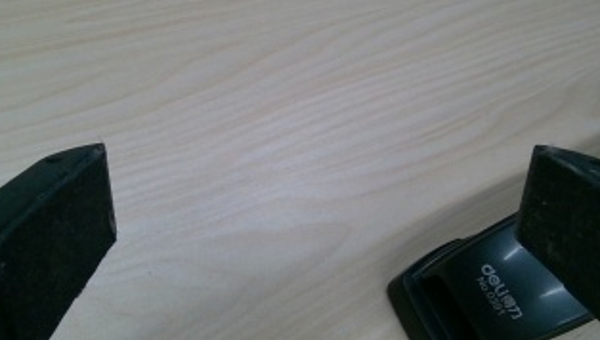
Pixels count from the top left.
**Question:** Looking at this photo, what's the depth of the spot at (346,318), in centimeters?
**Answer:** 18.8 centimeters

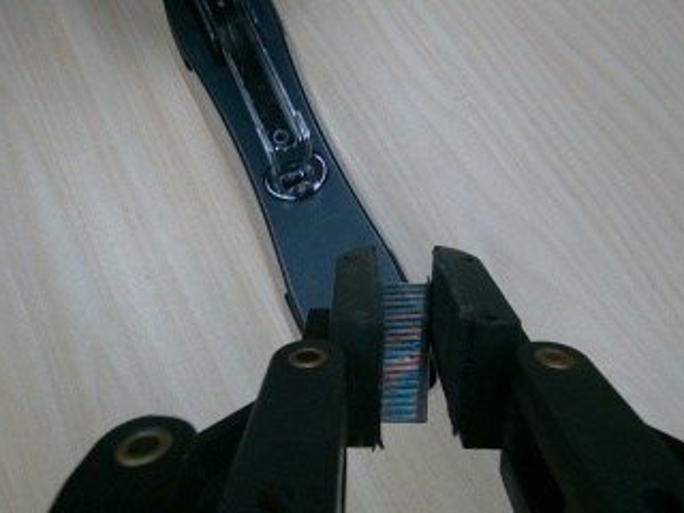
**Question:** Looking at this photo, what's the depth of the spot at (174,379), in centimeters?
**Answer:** 20.1 centimeters

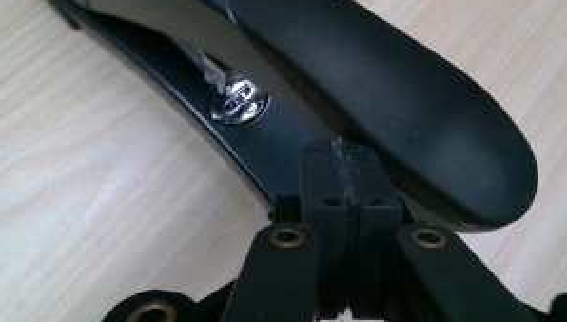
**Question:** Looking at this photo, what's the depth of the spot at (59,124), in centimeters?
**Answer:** 18.8 centimeters

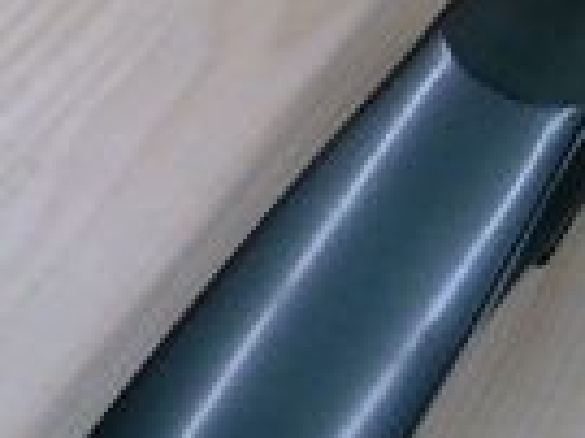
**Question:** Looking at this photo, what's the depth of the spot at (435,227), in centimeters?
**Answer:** 13.9 centimeters

